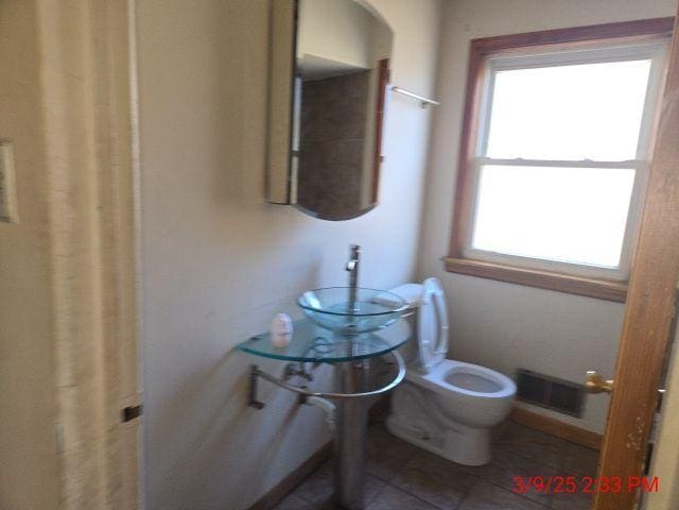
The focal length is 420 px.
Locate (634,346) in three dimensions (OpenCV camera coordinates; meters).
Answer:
(0.40, 0.12, 0.56)

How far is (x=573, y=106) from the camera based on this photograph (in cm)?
218

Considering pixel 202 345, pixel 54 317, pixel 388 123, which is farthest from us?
pixel 388 123

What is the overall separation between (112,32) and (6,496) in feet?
3.45

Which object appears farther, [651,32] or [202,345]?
[651,32]

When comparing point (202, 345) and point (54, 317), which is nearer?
point (54, 317)

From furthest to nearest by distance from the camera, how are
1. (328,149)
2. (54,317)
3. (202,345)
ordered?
(328,149), (202,345), (54,317)

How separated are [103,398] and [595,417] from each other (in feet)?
7.72

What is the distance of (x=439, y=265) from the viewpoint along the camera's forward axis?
8.38 feet

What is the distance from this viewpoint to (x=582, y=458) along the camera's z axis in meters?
2.14

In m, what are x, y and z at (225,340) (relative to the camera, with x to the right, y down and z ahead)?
(-0.38, 0.28, 1.39)

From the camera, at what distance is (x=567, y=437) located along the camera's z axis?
2277 millimetres

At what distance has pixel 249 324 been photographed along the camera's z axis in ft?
4.81

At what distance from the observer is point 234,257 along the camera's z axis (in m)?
1.37

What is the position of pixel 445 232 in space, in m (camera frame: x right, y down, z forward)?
(0.64, -0.14, 2.52)

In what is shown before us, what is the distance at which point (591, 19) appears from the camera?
1998 millimetres

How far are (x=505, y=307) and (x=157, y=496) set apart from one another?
6.29ft

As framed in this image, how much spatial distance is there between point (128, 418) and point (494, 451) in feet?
6.43

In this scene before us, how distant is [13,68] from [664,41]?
2.48m

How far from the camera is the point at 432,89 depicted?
238 cm

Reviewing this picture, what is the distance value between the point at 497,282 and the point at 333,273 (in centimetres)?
107

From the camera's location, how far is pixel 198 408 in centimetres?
133

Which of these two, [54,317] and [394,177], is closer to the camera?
[54,317]
